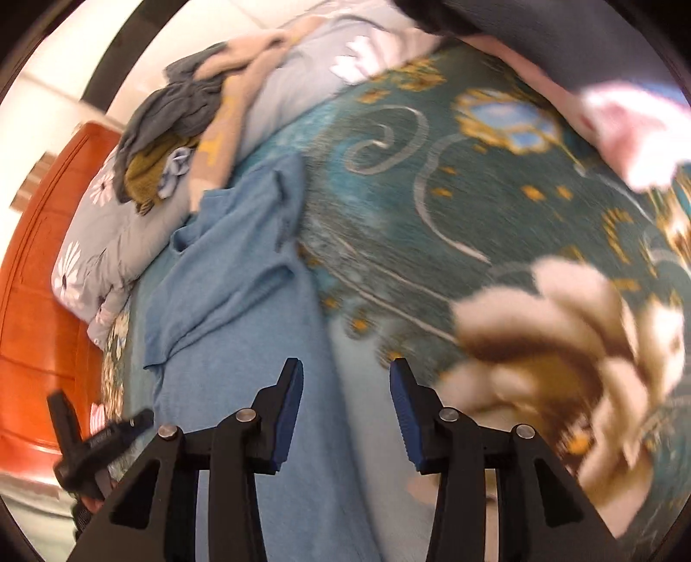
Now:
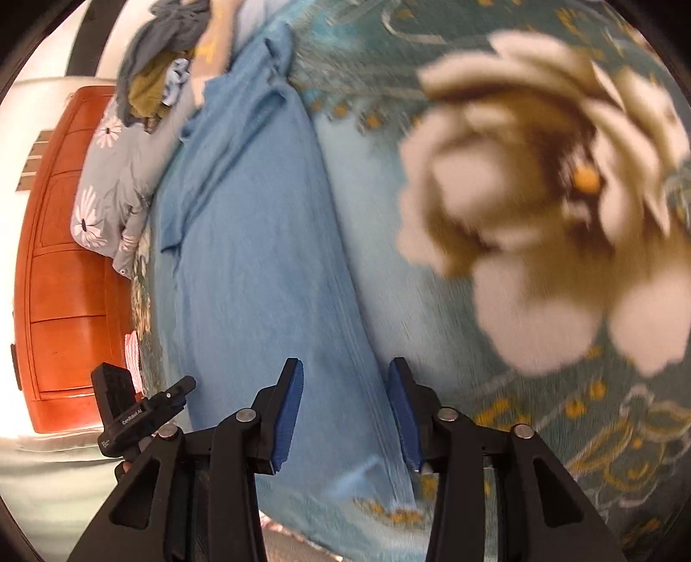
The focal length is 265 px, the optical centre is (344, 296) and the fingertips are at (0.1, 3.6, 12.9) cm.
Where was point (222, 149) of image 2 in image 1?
[219, 301]
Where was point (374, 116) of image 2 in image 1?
[397, 350]
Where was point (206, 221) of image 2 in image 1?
[196, 365]
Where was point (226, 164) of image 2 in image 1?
[222, 320]
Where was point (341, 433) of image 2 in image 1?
out of view
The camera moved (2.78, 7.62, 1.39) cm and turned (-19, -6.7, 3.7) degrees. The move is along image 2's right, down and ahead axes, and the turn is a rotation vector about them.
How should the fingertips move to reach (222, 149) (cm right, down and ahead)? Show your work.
Match in image 1: (219, 301)
Lens distortion: too large to triangulate
Estimated depth ≈ 21.6 cm
Right of the camera ≈ -12.3 cm
Down from the camera ≈ -14.8 cm
From the fingertips = (right, down, depth) - fingertips = (-12.3, -14.8, 21.6) - (0.1, 3.6, 12.9) = (-12.4, -18.4, 8.7) cm
Between the fingers? no
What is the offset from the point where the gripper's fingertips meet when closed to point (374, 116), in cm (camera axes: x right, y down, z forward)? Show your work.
Match in image 1: (397, 350)
Lens distortion: too large to triangulate
Estimated depth ≈ 11.6 cm
Right of the camera ≈ 1.6 cm
Down from the camera ≈ -9.5 cm
From the fingertips = (right, down, depth) - fingertips = (1.6, -9.5, 11.6) - (0.1, 3.6, 12.9) = (1.5, -13.1, -1.3) cm
Between the fingers? no
